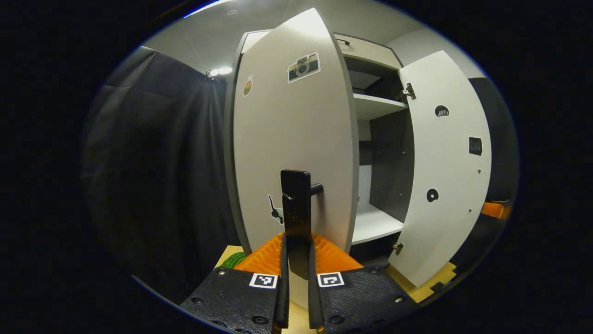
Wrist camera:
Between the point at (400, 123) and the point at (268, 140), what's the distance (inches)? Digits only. 18.1
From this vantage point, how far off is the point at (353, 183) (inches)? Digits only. 4.2
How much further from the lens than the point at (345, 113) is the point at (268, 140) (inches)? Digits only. 3.2
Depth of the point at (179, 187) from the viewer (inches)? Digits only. 24.8
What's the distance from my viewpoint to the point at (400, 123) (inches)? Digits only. 15.4
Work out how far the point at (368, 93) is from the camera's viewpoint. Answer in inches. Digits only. 21.2
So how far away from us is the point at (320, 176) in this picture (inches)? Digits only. 5.2
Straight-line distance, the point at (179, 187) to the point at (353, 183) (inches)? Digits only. 34.4
